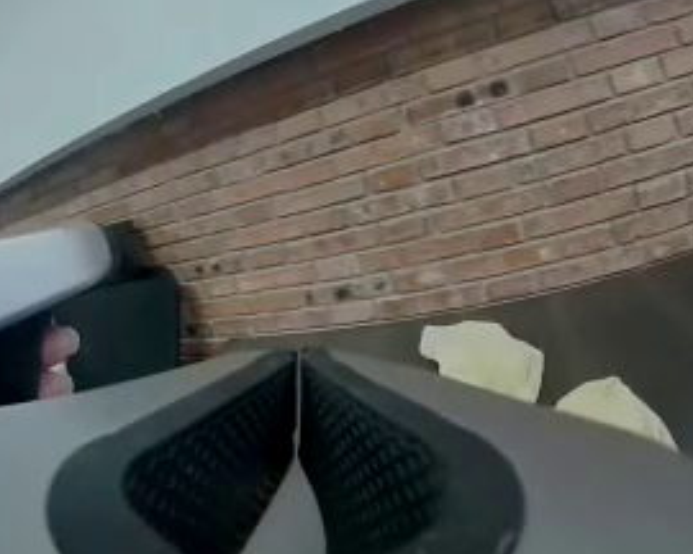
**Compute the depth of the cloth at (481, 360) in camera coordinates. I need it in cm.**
64.6 cm

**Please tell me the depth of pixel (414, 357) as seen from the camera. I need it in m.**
0.753 m

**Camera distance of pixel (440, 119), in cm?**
73.1 cm

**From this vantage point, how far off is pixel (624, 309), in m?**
0.640 m

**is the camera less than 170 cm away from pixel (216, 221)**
yes

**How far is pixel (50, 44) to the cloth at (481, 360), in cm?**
133.1 cm

